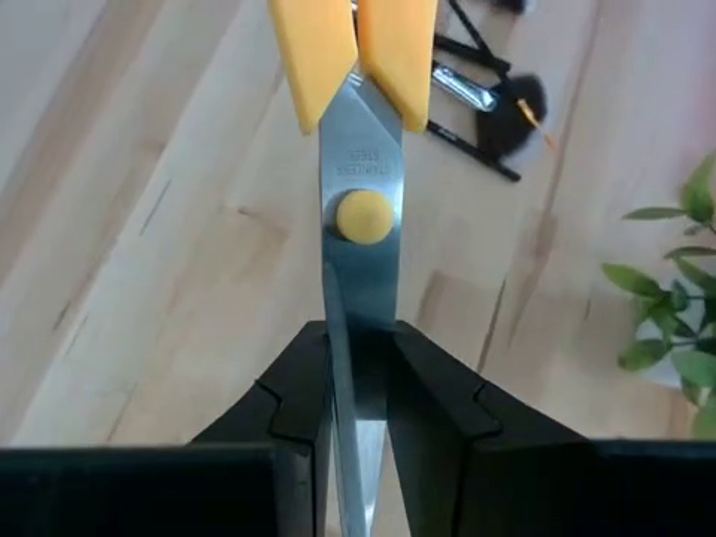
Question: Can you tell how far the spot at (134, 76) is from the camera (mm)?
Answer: 290mm.

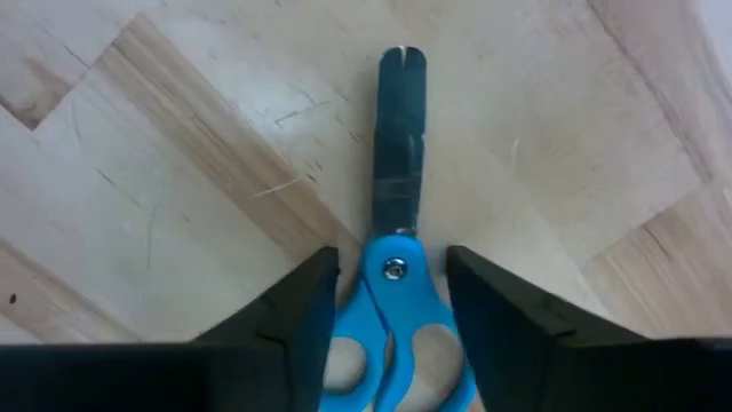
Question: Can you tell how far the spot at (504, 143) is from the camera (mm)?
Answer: 88mm.

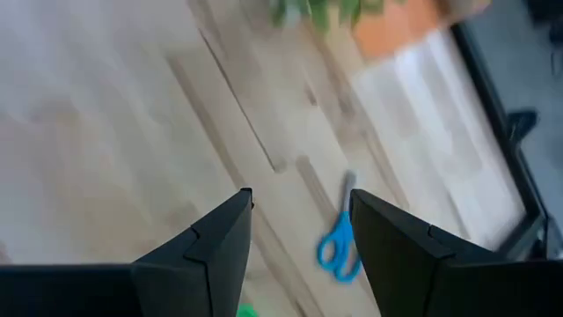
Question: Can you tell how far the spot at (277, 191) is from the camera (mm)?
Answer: 306mm.

